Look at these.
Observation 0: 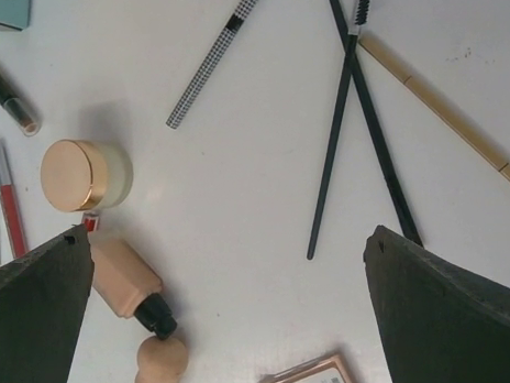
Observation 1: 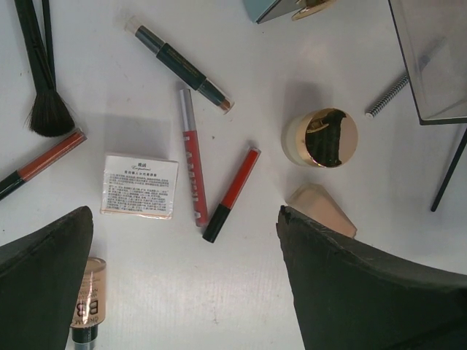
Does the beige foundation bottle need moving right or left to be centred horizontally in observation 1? right
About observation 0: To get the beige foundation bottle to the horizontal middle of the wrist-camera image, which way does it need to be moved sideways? right
